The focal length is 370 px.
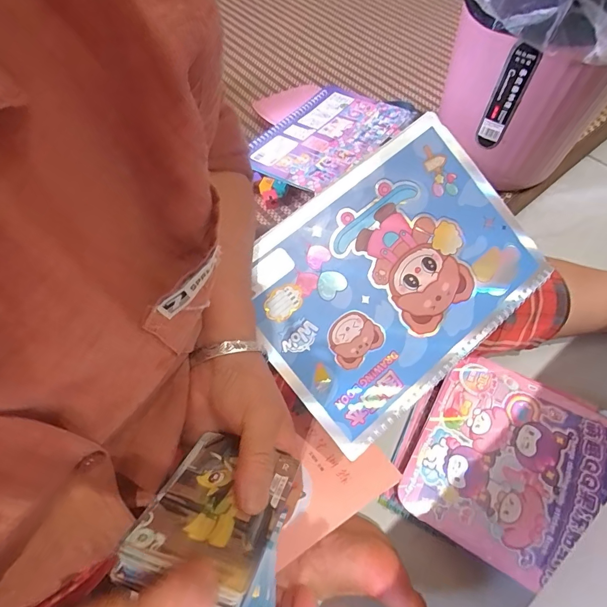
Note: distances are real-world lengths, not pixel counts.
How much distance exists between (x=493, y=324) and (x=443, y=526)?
0.652ft

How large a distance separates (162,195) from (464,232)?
0.315 metres

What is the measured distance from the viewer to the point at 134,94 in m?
0.128

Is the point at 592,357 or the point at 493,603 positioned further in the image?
the point at 592,357

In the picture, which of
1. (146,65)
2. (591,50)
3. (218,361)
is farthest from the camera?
(591,50)

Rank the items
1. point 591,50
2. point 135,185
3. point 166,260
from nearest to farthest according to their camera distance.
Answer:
point 135,185, point 166,260, point 591,50

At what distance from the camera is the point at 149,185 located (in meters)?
0.152

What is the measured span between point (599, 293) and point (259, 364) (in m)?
0.429

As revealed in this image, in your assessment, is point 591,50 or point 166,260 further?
point 591,50

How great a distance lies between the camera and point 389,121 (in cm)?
55.3

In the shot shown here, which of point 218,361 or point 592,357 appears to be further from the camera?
point 592,357

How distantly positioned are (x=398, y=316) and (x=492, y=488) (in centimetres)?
19.0

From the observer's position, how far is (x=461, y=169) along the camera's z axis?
14.81 inches

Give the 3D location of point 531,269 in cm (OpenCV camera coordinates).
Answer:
(23.5, -3.5, 37.9)

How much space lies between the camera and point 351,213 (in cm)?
35.8

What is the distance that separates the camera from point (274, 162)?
0.530 m

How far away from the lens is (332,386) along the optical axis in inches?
13.50

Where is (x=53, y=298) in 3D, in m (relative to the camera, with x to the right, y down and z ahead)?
(-0.089, -0.002, 0.132)

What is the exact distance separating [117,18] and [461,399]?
0.417 m

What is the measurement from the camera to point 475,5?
1.330 feet

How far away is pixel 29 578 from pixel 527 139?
2.129ft

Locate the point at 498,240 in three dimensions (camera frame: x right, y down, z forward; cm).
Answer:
(20.1, -6.5, 37.9)

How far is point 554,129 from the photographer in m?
0.480
